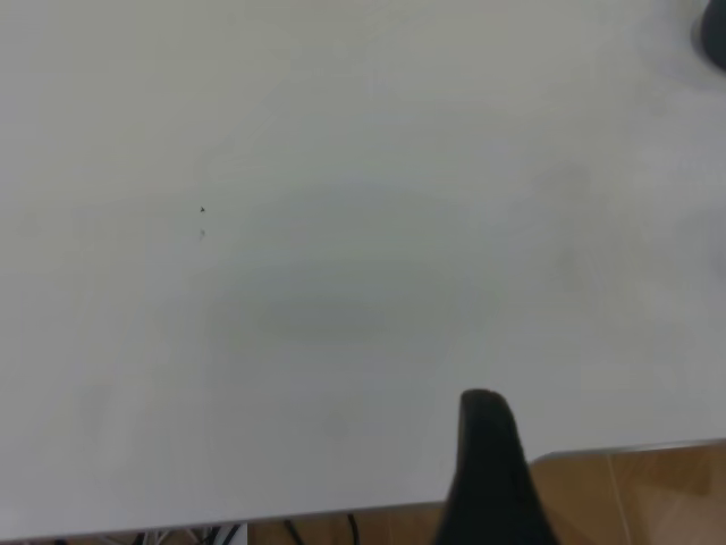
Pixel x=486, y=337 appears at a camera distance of 50 centimetres.
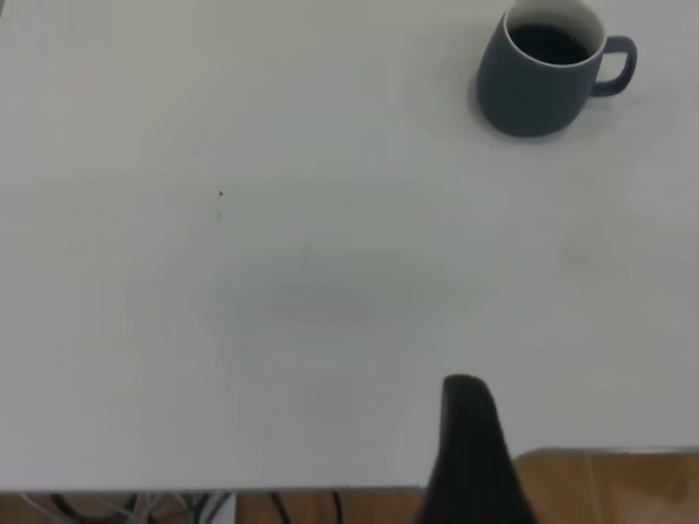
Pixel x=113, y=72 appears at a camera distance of 59 centimetres.
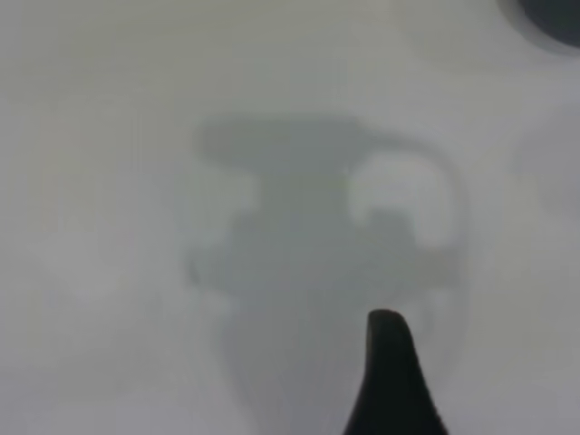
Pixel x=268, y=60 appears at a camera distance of 33 centimetres.
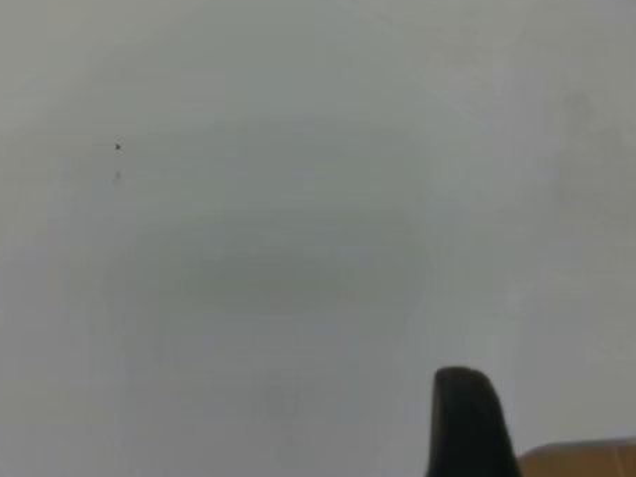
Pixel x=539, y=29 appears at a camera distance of 58 centimetres.
